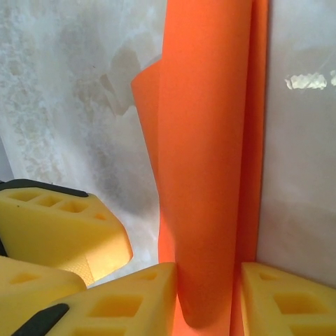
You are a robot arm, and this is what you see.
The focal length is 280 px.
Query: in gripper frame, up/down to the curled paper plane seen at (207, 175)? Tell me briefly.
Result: Jog 0.039 m up.
